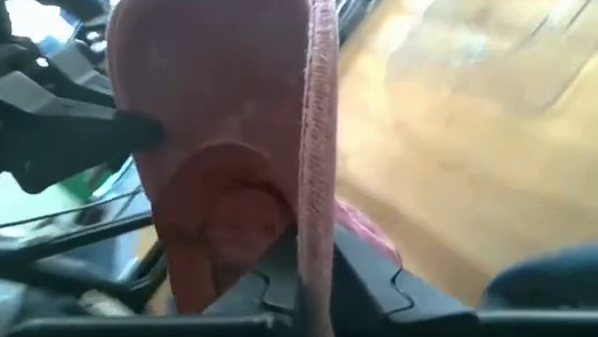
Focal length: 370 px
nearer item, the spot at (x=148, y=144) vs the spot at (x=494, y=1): the spot at (x=148, y=144)
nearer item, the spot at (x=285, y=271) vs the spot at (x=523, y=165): the spot at (x=285, y=271)
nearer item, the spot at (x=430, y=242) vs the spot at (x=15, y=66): the spot at (x=15, y=66)
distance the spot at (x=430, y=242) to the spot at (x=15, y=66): 37.0 cm
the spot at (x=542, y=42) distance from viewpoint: 40.4 cm
